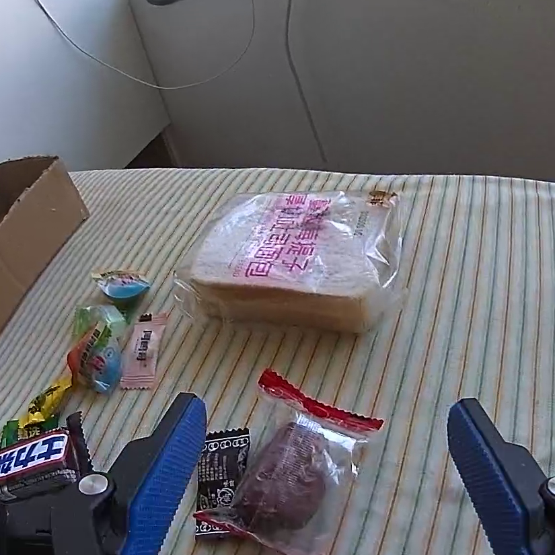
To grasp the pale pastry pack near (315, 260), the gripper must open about 112 millimetres.
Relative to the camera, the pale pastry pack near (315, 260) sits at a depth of 195 millimetres.
